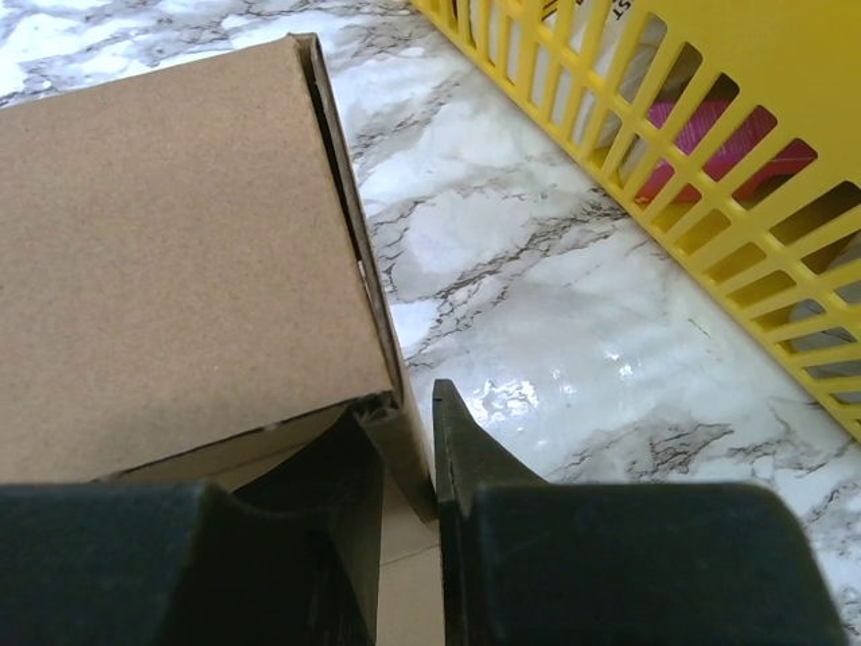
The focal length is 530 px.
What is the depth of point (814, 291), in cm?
18.7
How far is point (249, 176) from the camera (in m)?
0.103
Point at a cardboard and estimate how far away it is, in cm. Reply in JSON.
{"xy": [193, 302], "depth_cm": 9.4}
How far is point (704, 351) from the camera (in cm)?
24.8
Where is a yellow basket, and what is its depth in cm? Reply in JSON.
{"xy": [775, 252], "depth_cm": 18.9}
